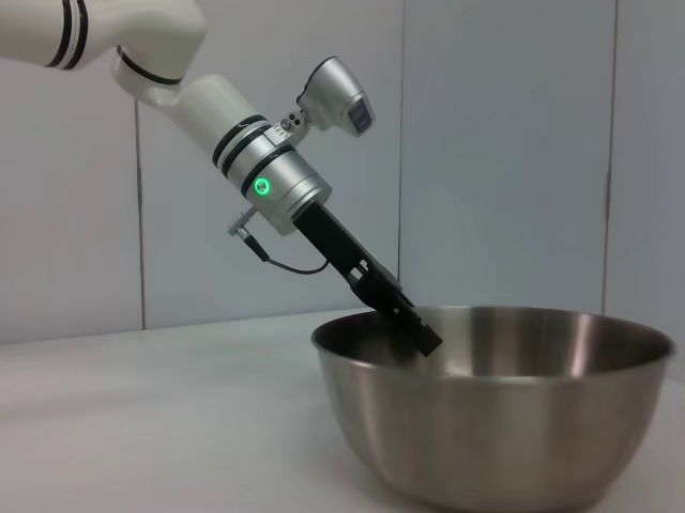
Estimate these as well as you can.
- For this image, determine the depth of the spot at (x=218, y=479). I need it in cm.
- About 42.1 cm.
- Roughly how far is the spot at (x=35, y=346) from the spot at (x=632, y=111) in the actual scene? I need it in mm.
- About 699 mm.
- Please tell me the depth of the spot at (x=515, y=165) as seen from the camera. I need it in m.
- About 0.801 m.
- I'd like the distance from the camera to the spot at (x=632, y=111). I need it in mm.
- About 654 mm.
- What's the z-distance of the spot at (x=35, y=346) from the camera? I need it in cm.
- About 75.7 cm.
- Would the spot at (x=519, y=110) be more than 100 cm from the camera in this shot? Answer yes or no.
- No.
